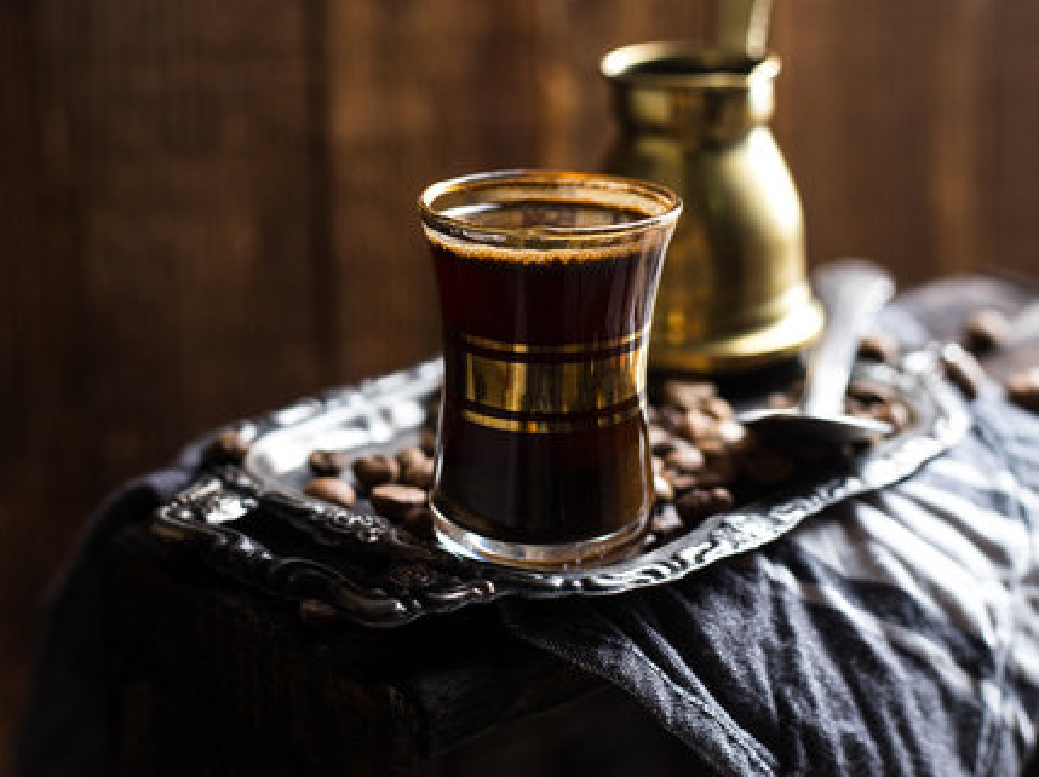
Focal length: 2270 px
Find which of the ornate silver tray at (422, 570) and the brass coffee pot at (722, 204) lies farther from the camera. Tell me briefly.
My answer is the brass coffee pot.

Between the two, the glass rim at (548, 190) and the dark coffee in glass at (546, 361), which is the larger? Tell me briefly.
The dark coffee in glass is physically larger.

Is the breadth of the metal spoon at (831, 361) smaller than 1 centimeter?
No

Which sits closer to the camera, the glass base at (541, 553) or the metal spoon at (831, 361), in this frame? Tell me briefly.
That's the glass base.

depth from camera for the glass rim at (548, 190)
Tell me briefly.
Close to 49.0 centimeters.

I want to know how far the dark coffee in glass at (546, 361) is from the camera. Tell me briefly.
Approximately 45.3 centimeters.

